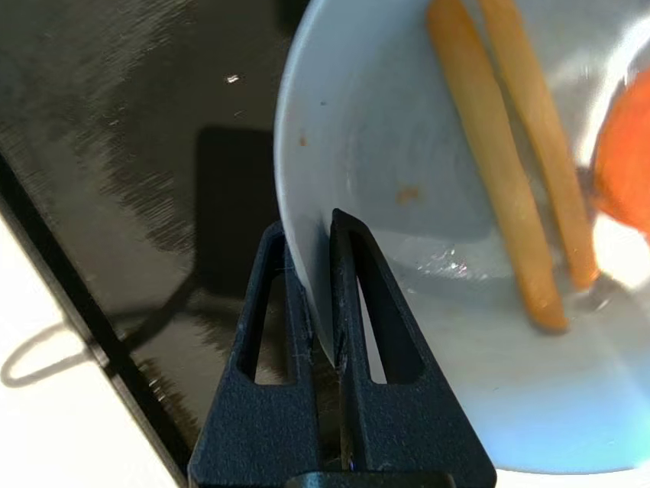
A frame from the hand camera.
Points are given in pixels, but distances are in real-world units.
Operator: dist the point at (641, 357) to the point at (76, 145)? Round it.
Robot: about 0.20 meters
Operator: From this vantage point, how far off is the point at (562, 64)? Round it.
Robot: about 0.15 meters
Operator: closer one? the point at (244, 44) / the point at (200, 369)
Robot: the point at (244, 44)
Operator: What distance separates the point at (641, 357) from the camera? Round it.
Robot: about 0.16 meters
